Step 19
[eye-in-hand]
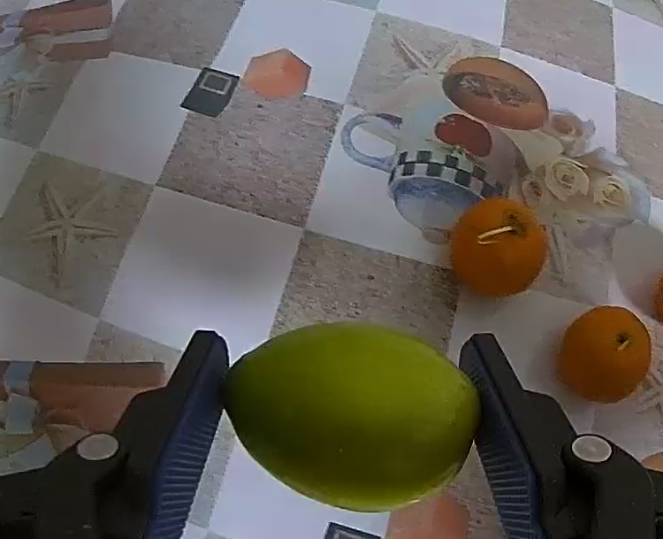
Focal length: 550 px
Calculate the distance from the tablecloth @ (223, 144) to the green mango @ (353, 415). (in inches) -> Around 6.4 inches, point to point.
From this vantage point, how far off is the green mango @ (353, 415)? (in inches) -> Roughly 3.7 inches from the viewpoint.
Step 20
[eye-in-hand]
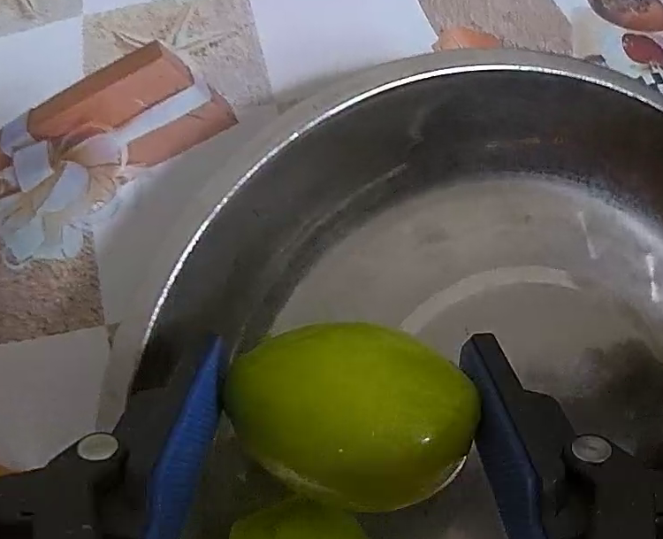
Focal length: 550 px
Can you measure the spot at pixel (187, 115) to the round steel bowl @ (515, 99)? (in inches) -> Best guess: 4.2 inches.
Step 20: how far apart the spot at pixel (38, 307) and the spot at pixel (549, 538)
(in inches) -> approx 5.8 inches
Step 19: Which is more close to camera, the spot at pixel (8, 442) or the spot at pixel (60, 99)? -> I'd say the spot at pixel (8, 442).
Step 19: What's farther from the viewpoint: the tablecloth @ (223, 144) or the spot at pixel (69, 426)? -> The farther one is the tablecloth @ (223, 144).
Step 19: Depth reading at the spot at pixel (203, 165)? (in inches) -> The camera is 8.8 inches from the spot at pixel (203, 165).
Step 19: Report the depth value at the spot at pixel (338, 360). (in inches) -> It's roughly 3.8 inches from the lens.
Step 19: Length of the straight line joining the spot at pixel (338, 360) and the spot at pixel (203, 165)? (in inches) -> 5.9 inches or so.
